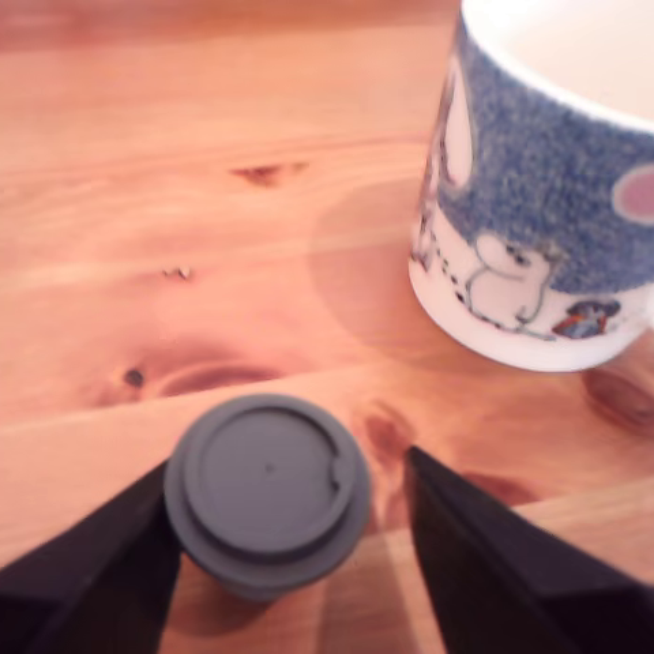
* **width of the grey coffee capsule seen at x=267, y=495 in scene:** 3.4 centimeters
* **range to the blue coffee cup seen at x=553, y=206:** 12.9 centimeters
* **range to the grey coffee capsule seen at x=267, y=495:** 10.3 centimeters
